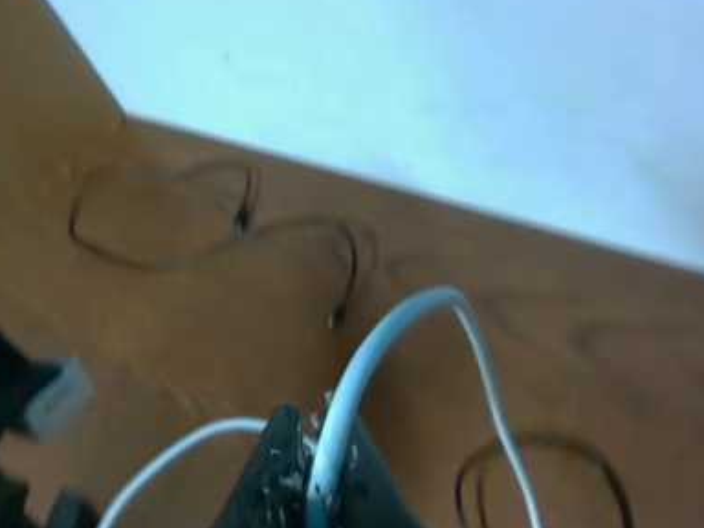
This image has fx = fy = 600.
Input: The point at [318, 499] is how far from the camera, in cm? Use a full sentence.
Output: In camera coordinates, the point at [318, 499] has a depth of 7 cm.
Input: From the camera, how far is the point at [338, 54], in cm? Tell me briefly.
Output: The depth of the point at [338, 54] is 60 cm.
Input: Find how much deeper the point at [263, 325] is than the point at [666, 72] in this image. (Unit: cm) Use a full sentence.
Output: The camera's distance to the point at [263, 325] is greater than its distance to the point at [666, 72] by 23 cm.
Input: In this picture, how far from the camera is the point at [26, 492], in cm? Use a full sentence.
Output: From where the picture was taken, the point at [26, 492] is about 27 cm away.
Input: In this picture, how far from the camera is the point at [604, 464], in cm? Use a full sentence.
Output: From the lens, the point at [604, 464] is about 50 cm away.
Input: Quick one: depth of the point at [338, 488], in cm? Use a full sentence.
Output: Along the camera's viewing axis, the point at [338, 488] is 7 cm out.
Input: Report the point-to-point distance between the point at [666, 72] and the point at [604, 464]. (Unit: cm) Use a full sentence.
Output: The distance of the point at [666, 72] from the point at [604, 464] is about 31 cm.
